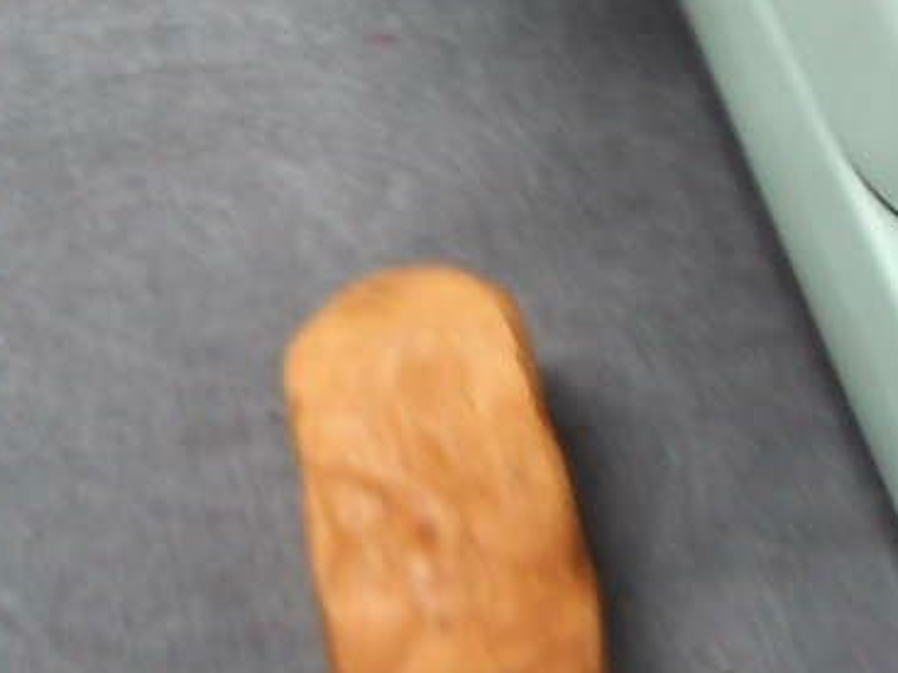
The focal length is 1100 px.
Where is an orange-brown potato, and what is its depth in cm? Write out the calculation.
Location: (446, 544)
Endpoints: (312, 552), (575, 509)
Span in pixels = √((575 − 312)² + (552 − 509)²) = 266 px
Real span ≈ 4.5 cm
Distance = focal length × real span ÷ span in pixels = 1100 × 4.5 ÷ 266 = 18.6 cm
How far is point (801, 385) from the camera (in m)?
0.247
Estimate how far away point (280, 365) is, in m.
0.241
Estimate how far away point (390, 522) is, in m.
0.184
